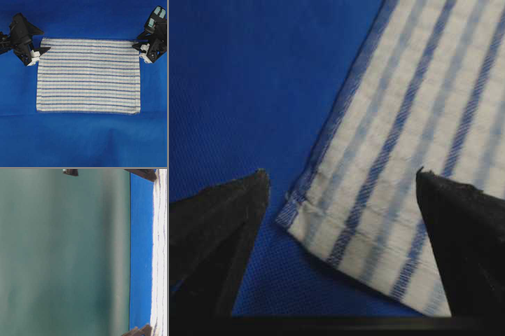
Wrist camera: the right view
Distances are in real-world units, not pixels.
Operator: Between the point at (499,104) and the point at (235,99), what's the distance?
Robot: About 113 mm.
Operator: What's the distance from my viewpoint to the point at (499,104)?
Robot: The camera is 189 mm from the point at (499,104).
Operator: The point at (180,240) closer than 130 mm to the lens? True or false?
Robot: true
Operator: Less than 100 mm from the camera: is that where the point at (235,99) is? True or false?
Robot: false
